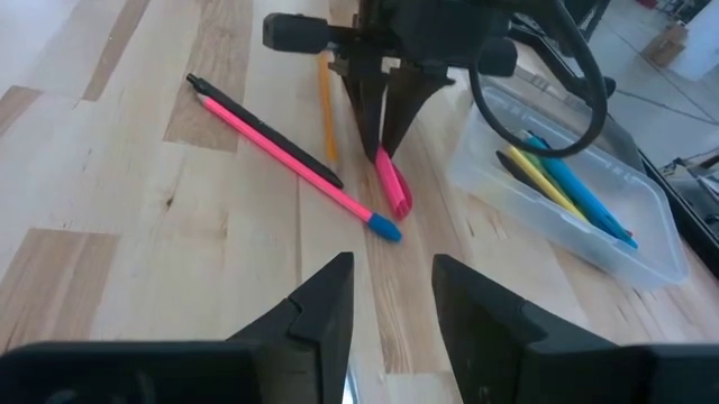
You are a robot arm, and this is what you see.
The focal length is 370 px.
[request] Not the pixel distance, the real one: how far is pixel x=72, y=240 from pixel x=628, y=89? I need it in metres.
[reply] ~4.478m.
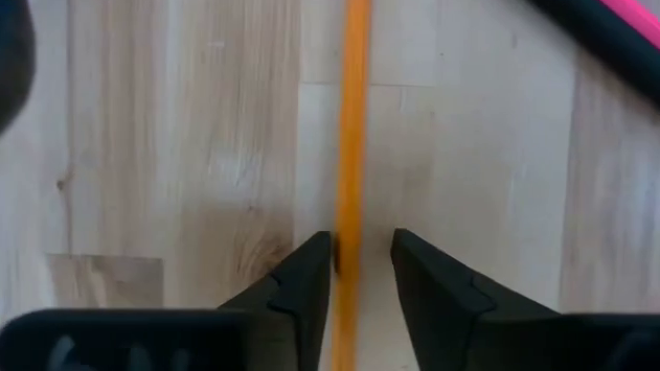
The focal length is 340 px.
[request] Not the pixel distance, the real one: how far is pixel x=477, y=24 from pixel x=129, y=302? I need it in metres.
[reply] ~0.147m.
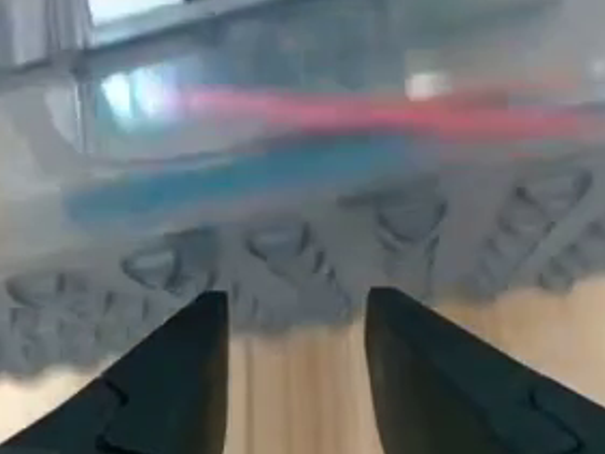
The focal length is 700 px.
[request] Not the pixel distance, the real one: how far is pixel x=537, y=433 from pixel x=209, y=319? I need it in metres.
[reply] ~0.044m.
